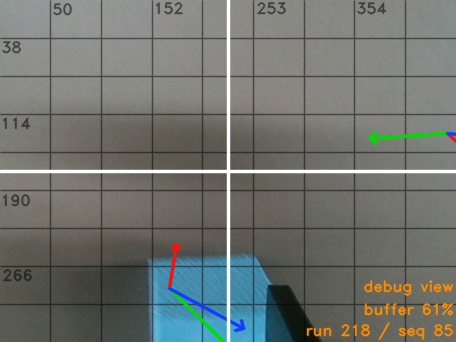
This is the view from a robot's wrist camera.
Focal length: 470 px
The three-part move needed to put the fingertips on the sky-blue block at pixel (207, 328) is 3.0 cm to the right, 2.7 cm down and 2.4 cm forward.
